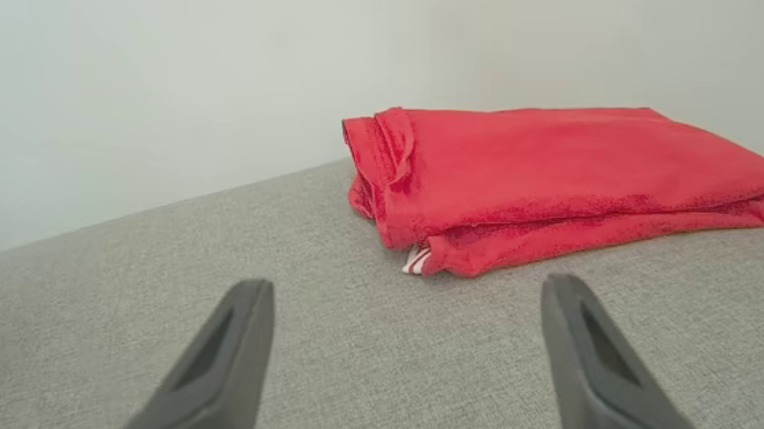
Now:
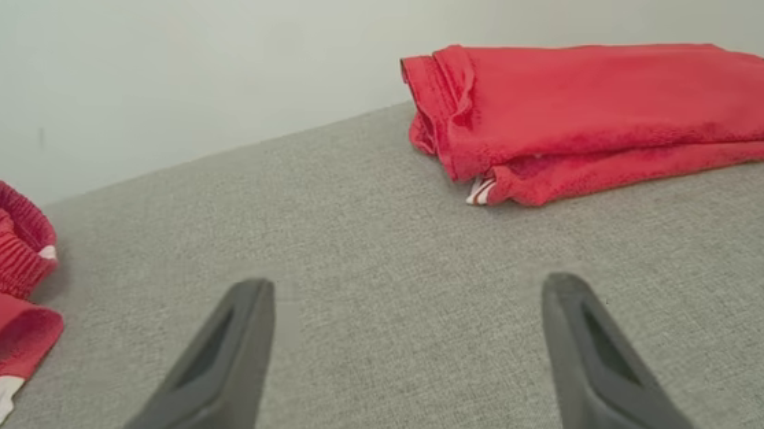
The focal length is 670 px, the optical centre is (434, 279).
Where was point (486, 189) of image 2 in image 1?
[421, 259]
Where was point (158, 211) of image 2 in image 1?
[89, 273]
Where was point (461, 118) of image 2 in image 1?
[399, 184]
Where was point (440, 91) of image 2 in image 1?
[380, 154]
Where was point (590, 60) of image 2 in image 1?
[528, 127]
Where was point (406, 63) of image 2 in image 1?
[348, 125]
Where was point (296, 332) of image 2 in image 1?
hidden
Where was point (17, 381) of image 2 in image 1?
out of view
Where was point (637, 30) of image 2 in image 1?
[580, 86]
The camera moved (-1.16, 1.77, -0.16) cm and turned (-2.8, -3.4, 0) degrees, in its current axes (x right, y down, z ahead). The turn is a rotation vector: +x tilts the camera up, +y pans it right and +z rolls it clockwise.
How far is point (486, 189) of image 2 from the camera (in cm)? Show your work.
Match in image 1: (421, 259)
Lens distortion: small
With the camera's turn undone = (421, 259) rotated by (2.8, 3.4, 0) degrees = (461, 226)
Disparity in y = 226 - 189 = 37 px
Pixels from centre = 226 - 279 = -53 px
Depth = (focal length * move down - pixels from centre * move ahead) / disparity = (670 * 1.77 - (-53) * (-0.16)) / 37 = (1185.9 - 8.48) / 37 = 1177.42 / 37 = 31.8 cm
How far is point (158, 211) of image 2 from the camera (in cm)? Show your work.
Match in image 1: (89, 273)
Lens distortion: small
With the camera's turn undone = (89, 273) rotated by (2.8, 3.4, 0) degrees = (137, 241)
Disparity in y = 241 - 211 = 30 px
Pixels from centre = 241 - 279 = -38 px
Depth = (focal length * move down - pixels from centre * move ahead) / disparity = (670 * 1.77 - (-38) * (-0.16)) / 30 = (1185.9 - 6.08) / 30 = 1179.82 / 30 = 39.3 cm
